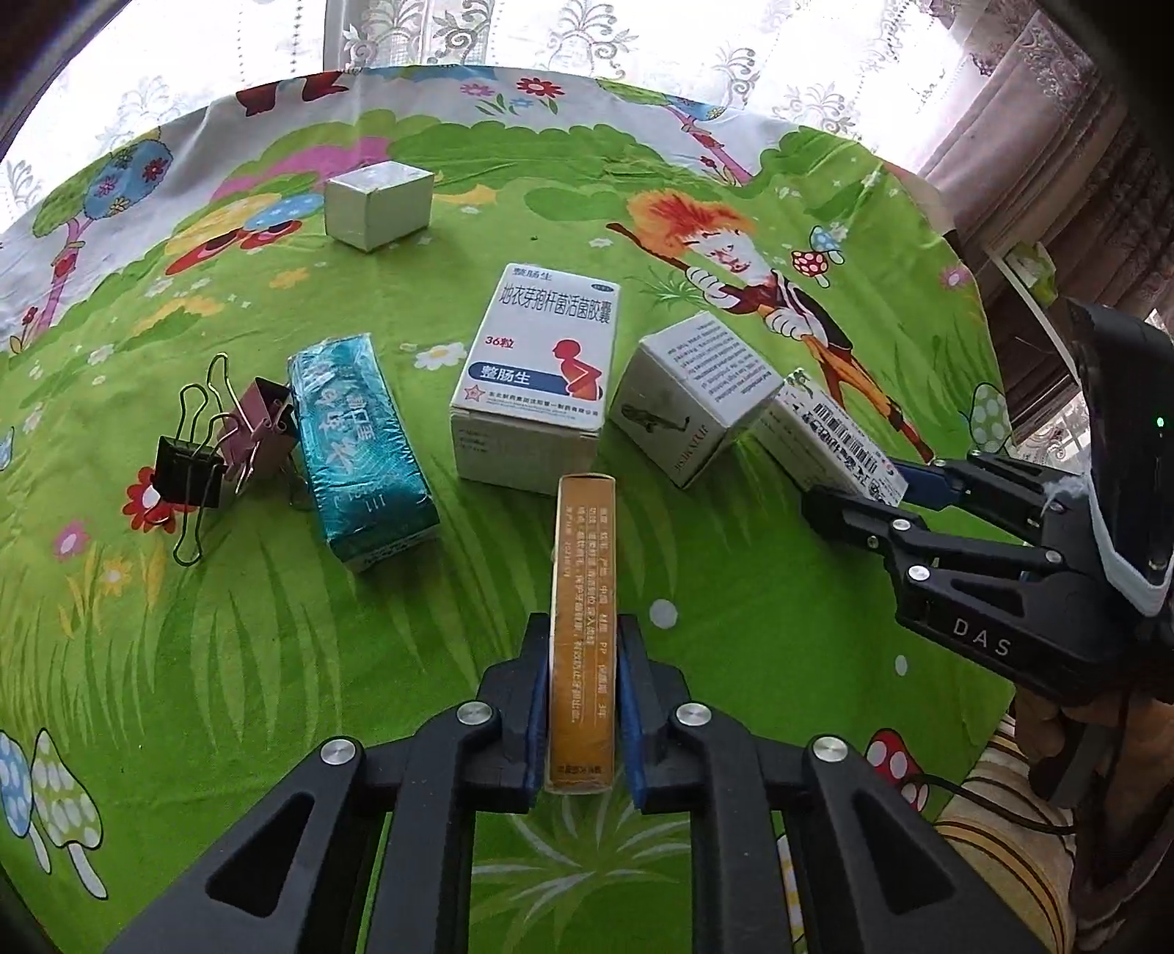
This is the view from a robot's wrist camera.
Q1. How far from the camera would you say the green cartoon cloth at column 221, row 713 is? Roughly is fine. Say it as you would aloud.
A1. four inches

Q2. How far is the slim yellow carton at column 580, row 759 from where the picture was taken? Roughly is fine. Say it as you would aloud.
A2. four inches

